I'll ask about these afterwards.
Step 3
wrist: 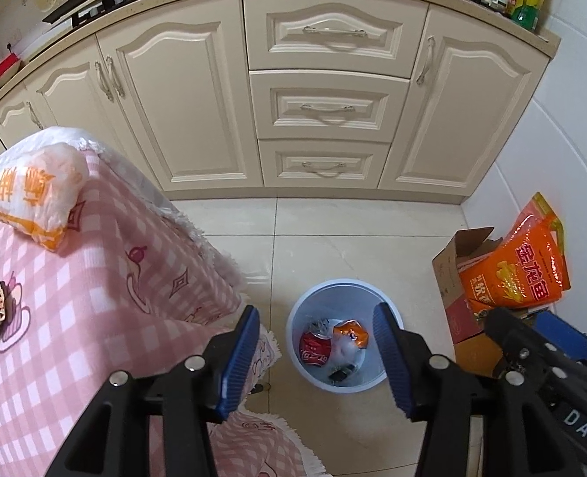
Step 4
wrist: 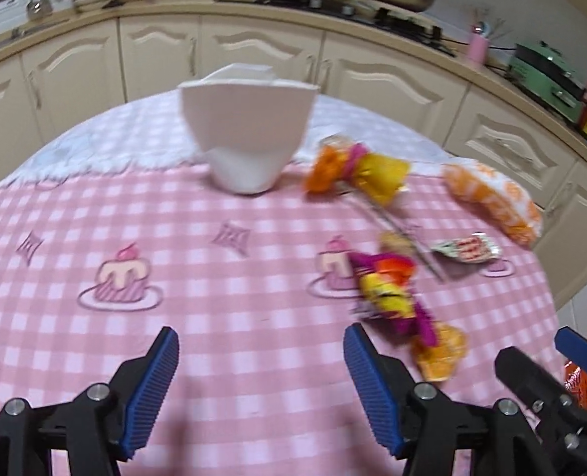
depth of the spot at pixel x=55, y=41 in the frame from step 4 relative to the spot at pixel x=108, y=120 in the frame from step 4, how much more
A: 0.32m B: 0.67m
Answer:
A
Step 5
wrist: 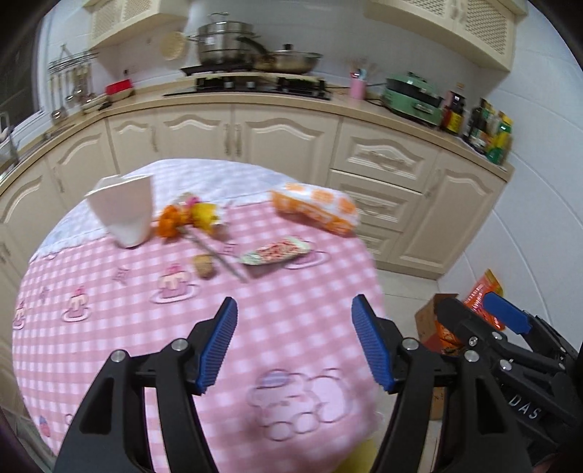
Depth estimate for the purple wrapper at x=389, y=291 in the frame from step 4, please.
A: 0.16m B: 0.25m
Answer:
A
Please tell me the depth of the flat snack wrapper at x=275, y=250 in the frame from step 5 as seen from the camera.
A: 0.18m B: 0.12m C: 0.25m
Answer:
C
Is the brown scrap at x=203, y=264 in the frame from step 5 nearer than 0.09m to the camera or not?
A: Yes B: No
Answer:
B
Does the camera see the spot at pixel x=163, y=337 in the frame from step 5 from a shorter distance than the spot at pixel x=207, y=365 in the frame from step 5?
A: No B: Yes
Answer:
A
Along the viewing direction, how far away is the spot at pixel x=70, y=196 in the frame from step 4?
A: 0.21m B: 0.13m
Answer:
A
